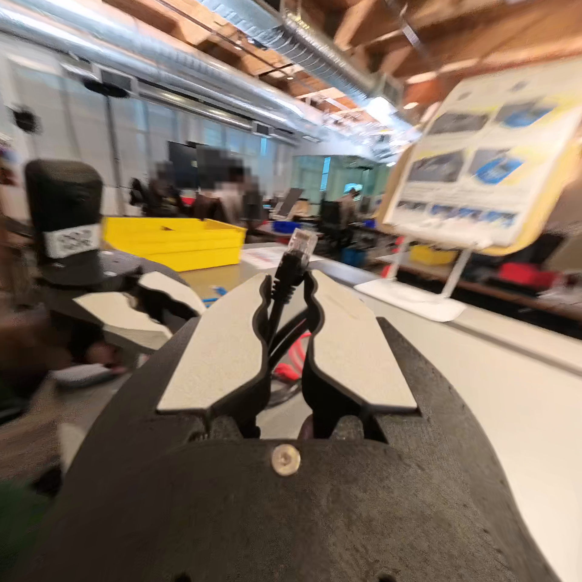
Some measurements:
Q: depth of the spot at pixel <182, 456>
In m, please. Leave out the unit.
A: 0.05
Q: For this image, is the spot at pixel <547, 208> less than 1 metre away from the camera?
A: Yes.
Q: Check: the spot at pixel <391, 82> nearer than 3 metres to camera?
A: No.
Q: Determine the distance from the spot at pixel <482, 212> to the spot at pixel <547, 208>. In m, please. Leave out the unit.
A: 0.10
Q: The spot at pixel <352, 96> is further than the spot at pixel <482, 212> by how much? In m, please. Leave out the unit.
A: 3.30
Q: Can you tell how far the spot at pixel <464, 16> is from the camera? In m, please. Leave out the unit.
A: 3.15
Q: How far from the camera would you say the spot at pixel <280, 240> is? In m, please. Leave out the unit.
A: 3.38
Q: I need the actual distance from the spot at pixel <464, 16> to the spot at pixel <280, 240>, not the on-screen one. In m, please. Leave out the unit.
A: 3.72
